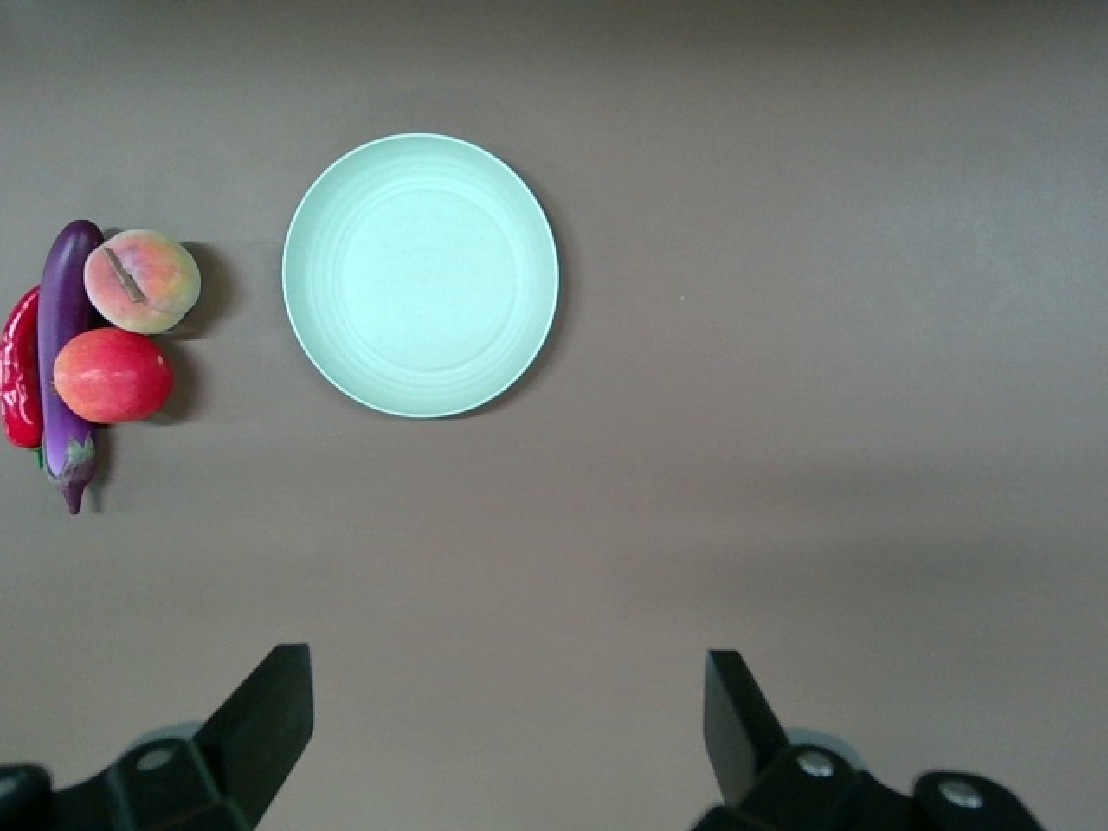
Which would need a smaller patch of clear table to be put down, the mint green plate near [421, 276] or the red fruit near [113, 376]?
the red fruit
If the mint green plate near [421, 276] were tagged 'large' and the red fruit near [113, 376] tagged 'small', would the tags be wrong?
no
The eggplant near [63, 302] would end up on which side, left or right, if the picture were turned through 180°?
right
